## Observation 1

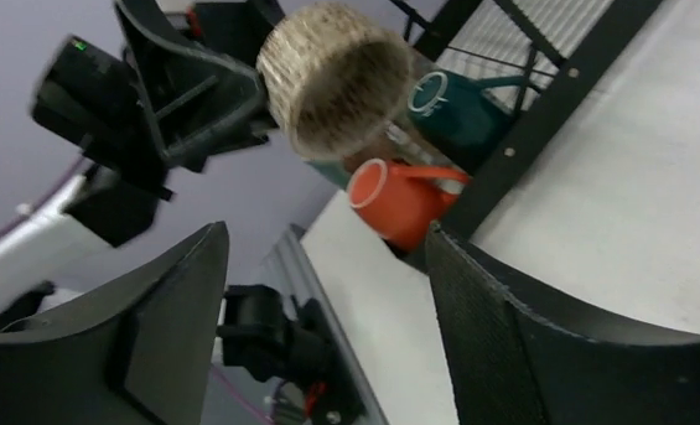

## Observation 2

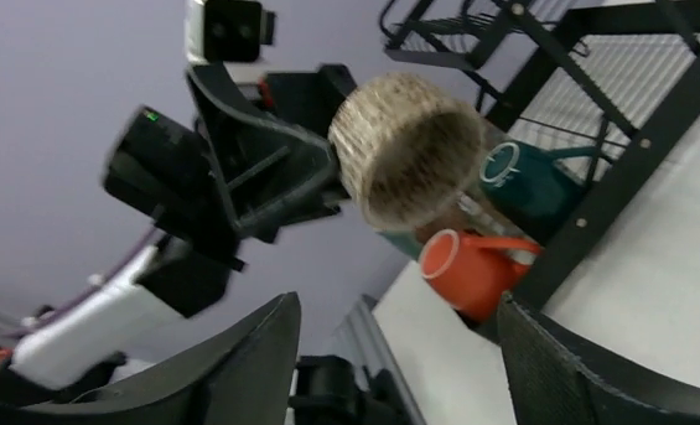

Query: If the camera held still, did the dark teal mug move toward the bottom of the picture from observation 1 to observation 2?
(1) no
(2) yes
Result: 2
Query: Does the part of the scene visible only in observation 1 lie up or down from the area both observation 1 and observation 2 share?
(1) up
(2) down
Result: 2
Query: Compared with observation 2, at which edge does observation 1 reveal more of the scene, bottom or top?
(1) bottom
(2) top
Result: 1
